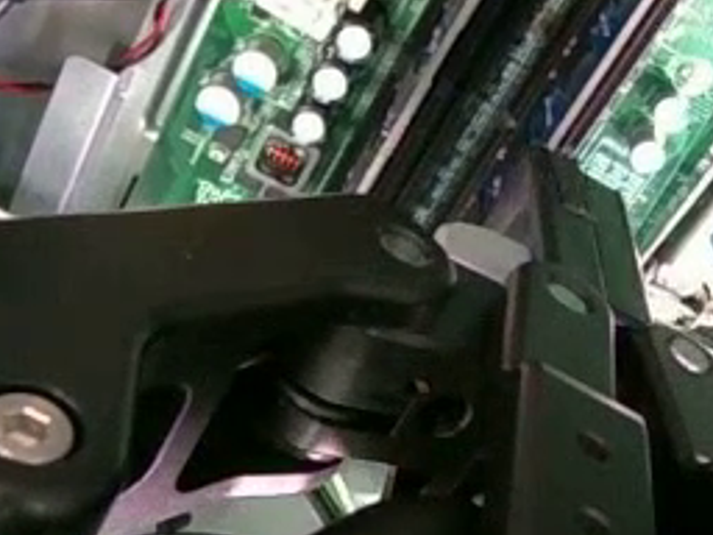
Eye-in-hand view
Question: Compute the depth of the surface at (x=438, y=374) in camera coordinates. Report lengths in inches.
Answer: 4.5 in.

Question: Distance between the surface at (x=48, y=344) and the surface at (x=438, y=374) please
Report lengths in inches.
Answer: 1.7 in.

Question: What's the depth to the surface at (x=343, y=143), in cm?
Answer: 20.1 cm.

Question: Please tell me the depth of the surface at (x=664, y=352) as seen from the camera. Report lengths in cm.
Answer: 12.6 cm.

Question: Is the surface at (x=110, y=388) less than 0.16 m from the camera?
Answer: Yes.

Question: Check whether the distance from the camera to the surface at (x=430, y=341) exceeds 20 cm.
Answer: No.

